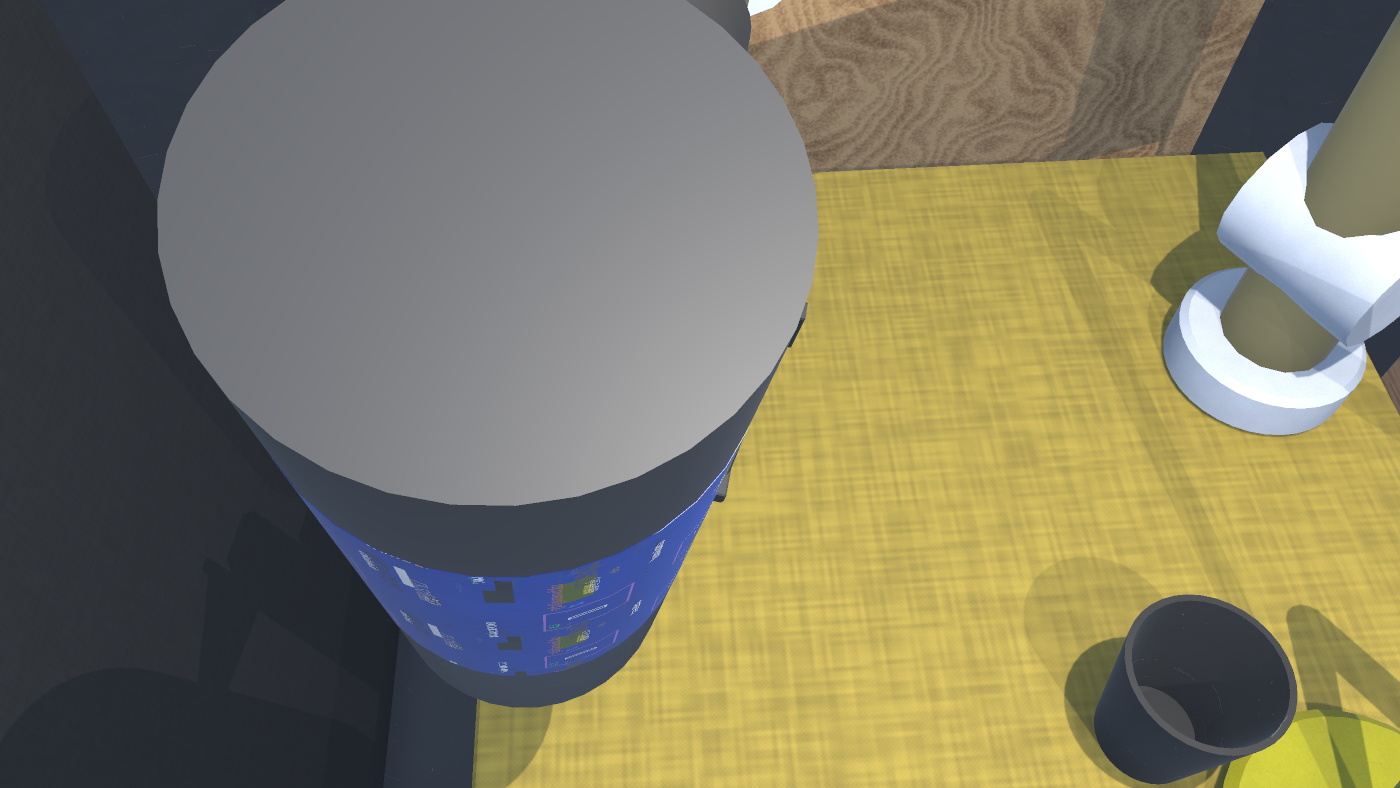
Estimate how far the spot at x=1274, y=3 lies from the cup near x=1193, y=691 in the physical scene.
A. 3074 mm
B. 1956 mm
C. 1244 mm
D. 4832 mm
B
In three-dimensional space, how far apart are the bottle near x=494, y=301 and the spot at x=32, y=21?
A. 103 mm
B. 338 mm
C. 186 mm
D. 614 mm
D
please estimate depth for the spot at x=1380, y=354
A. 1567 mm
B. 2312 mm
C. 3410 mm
A
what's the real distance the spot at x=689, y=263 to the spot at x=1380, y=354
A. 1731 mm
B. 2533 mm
A
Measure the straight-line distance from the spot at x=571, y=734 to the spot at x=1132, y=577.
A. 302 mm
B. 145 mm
A
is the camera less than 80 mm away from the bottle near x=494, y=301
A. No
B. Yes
A
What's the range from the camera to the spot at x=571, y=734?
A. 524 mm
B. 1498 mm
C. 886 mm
A
